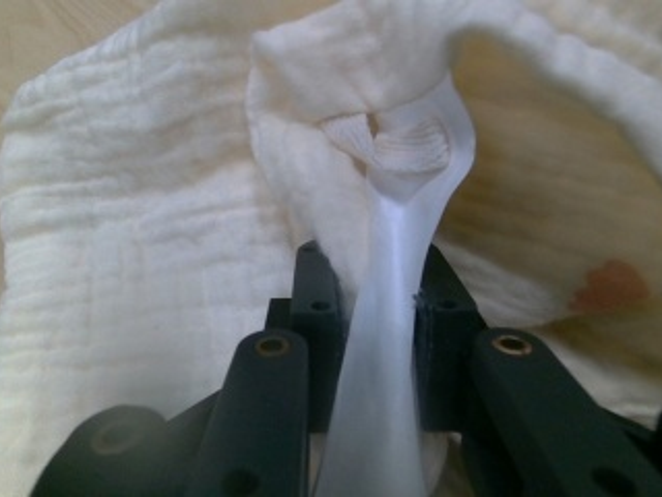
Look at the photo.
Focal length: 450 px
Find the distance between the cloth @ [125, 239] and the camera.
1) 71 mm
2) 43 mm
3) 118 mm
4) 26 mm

3) 118 mm

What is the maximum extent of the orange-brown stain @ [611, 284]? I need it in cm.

1.4 cm

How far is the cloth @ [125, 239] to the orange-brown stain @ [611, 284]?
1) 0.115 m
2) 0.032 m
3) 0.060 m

1) 0.115 m

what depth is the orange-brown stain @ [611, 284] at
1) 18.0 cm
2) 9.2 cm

2) 9.2 cm

